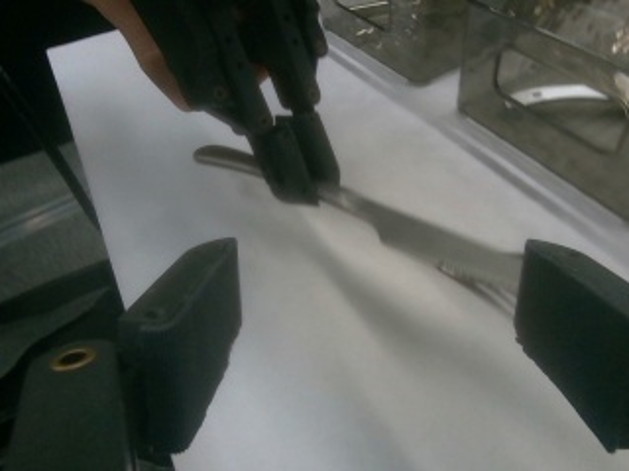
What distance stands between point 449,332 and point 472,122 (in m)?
0.16

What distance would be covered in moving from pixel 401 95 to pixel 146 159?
0.19 meters

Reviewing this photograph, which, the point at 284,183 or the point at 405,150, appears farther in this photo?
the point at 405,150

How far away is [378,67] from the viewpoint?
1.146 feet

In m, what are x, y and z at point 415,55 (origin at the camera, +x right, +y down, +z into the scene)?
(0.074, -0.131, 0.307)

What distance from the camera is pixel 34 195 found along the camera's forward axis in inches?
53.87

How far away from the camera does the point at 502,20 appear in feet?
0.74

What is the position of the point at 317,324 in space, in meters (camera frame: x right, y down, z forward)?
(0.002, 0.043, 0.204)

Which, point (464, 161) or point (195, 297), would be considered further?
point (464, 161)

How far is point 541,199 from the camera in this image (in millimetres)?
236

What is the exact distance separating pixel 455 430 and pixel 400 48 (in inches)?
10.47

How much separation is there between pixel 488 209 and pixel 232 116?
148mm

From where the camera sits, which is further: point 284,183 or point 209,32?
point 284,183

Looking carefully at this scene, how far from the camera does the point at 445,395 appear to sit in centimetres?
17.4

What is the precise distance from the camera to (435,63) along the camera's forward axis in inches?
12.45

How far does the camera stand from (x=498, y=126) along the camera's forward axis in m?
0.27

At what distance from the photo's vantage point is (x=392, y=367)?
0.18m
